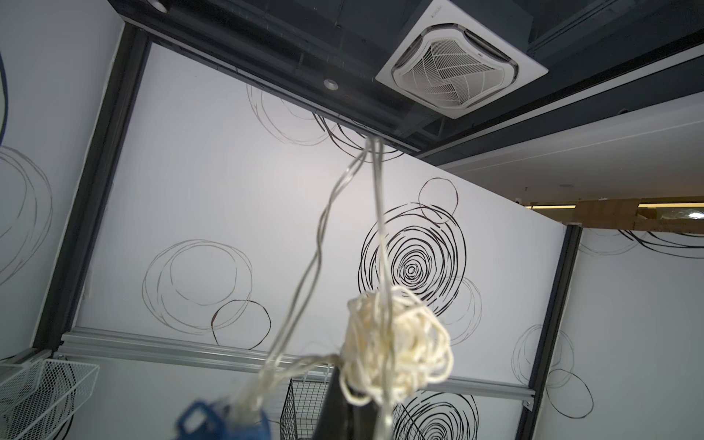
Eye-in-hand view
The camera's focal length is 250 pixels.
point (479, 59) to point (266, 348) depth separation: 117 cm.
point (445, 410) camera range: 71 cm.
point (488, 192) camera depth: 71 cm.
